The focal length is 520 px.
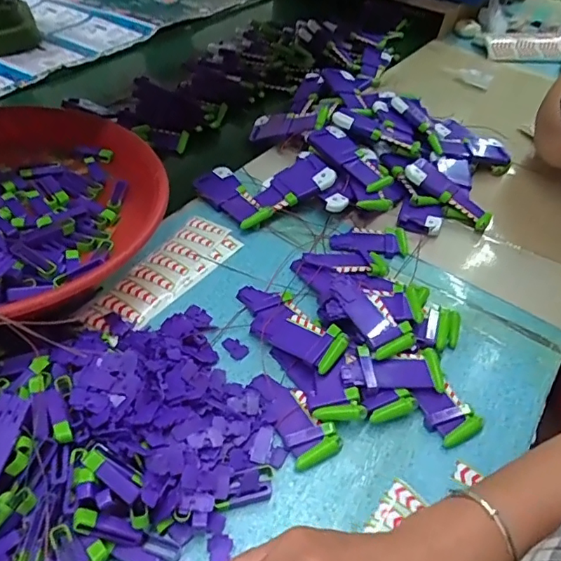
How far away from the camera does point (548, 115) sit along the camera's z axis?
684mm

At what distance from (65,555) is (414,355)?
31.2cm

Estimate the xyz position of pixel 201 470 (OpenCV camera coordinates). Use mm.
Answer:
(-57, 136, 370)

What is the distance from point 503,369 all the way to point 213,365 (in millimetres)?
275

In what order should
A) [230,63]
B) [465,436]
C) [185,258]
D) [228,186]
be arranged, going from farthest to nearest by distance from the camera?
[230,63] → [228,186] → [185,258] → [465,436]

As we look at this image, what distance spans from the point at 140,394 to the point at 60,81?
0.68m

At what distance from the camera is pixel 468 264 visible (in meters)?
0.64

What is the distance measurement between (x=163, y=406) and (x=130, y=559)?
0.10 metres

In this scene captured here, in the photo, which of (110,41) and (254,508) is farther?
(110,41)

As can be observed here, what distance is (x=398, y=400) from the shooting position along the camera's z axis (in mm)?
437

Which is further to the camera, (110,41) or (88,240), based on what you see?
(110,41)

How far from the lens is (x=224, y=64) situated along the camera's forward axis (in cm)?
88.3

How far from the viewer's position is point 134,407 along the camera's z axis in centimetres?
38.6

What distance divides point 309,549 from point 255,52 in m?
0.85

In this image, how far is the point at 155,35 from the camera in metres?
0.99

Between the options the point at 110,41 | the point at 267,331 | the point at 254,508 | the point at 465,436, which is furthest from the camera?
the point at 110,41

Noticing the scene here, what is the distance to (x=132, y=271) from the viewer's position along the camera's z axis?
0.53 metres

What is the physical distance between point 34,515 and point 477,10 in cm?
123.4

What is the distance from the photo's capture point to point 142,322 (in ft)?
1.60

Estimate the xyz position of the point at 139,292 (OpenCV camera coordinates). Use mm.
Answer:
(-139, 12, 510)

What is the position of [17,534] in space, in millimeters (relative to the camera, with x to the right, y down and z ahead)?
(-171, 165, 334)

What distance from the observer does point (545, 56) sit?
106.8cm
